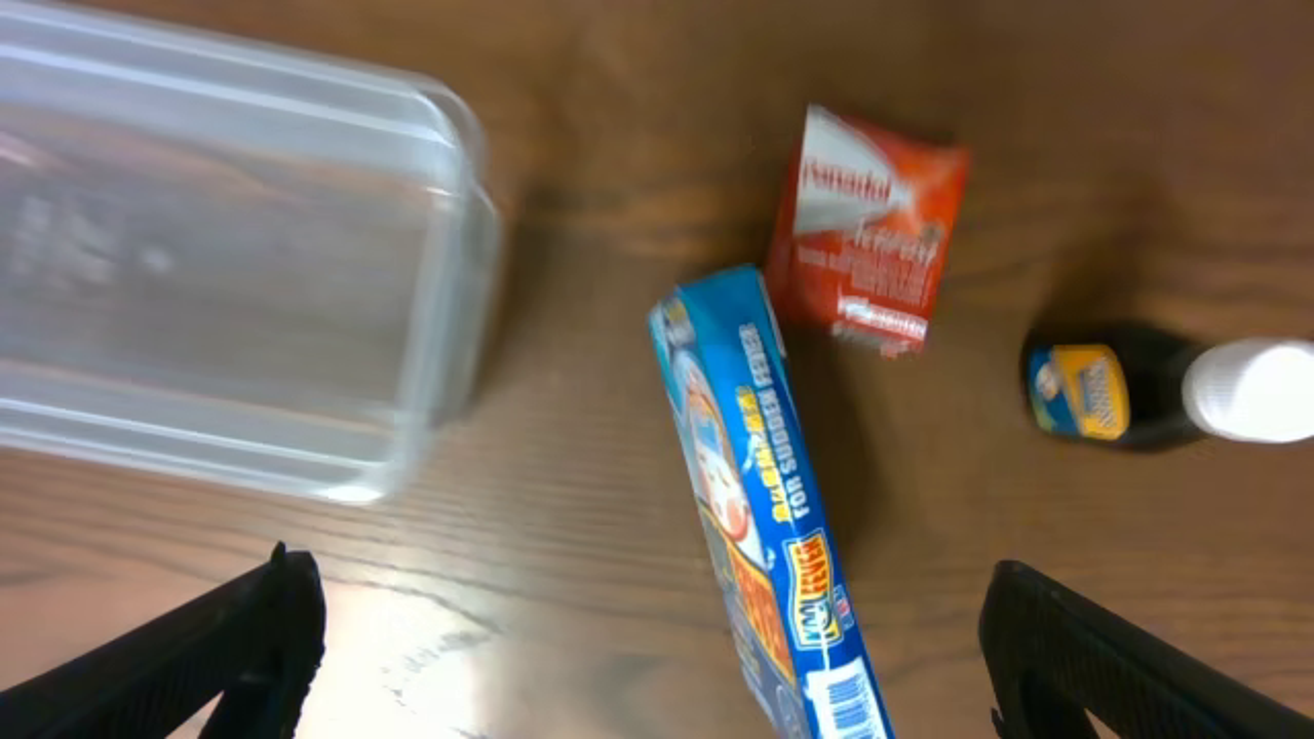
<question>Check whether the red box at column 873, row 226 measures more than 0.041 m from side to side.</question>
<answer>Yes.</answer>
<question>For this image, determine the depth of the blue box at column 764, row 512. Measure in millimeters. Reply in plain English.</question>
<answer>Relative to the camera, the blue box at column 764, row 512 sits at a depth of 198 mm.</answer>
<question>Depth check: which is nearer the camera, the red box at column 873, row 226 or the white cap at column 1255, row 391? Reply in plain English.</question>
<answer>Comparing how far the red box at column 873, row 226 and the white cap at column 1255, row 391 are from the camera, the nearer is the white cap.</answer>
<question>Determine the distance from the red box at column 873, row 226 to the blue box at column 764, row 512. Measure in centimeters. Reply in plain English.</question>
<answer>The segment joining the red box at column 873, row 226 and the blue box at column 764, row 512 has a length of 13.3 cm.</answer>
